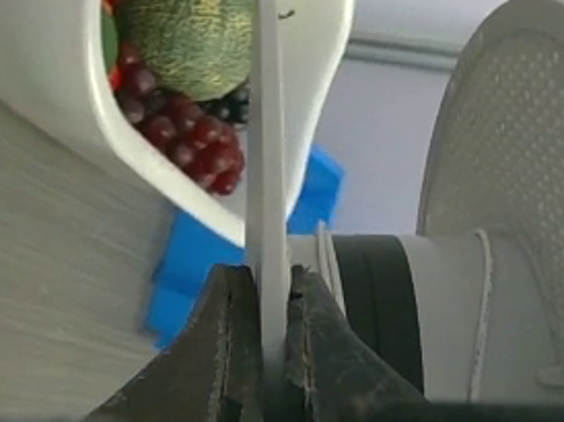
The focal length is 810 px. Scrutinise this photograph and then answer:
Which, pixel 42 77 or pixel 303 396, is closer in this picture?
pixel 303 396

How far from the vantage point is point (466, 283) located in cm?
17.7

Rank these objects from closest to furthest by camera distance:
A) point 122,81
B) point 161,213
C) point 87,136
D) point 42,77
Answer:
point 42,77, point 87,136, point 122,81, point 161,213

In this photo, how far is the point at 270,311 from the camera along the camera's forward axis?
0.114 metres

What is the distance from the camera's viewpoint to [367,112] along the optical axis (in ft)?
3.221

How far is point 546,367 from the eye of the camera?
0.549ft

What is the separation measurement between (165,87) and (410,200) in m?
0.405

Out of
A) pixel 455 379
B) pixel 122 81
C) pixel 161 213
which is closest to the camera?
pixel 455 379

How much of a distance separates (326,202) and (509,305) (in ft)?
2.411

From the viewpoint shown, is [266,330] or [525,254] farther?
[525,254]

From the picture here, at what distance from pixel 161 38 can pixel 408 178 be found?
431mm

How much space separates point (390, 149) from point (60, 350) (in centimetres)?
45.7

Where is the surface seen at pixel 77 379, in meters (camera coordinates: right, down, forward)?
(-0.181, 0.149, 0.721)

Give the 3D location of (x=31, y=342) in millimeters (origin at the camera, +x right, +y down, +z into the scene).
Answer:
(-201, 106, 653)

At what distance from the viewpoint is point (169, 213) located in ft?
2.646

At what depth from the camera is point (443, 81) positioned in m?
0.964

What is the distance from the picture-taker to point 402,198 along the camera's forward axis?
93.5cm

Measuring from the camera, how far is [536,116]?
17.5 centimetres

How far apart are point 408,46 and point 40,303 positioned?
1.779 ft

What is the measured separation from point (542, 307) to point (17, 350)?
0.544m

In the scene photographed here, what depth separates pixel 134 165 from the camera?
1.543 ft

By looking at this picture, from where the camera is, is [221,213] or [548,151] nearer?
[548,151]

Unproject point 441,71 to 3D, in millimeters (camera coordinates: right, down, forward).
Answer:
(191, -168, 964)
